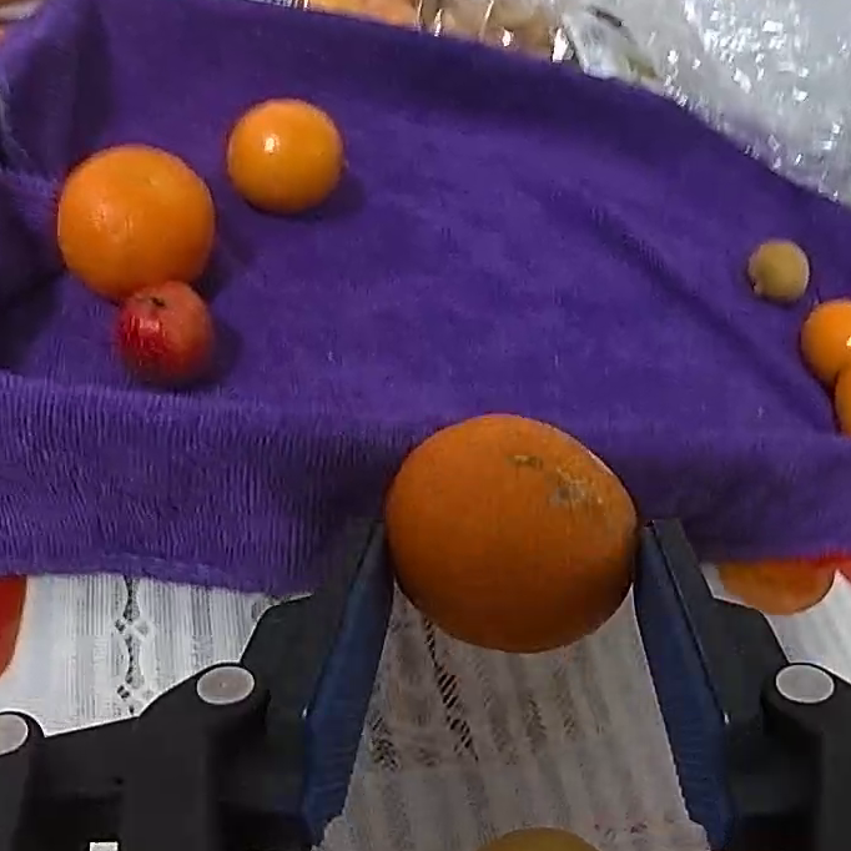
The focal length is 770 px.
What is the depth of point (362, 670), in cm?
8.9
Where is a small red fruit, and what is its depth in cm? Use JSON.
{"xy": [166, 336], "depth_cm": 15.2}
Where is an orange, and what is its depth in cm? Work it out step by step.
Pixel: (507, 522)
Endpoints: (386, 533), (635, 533)
Span in the image = 635 − 386 = 249 px
True span ≈ 3.7 cm
Depth = focal length × true span / span in the image = 770 × 3.7 / 249 = 11.4 cm
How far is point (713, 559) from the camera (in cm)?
18.7
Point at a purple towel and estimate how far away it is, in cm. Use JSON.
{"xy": [534, 240], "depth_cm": 26.5}
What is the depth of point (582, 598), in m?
0.11
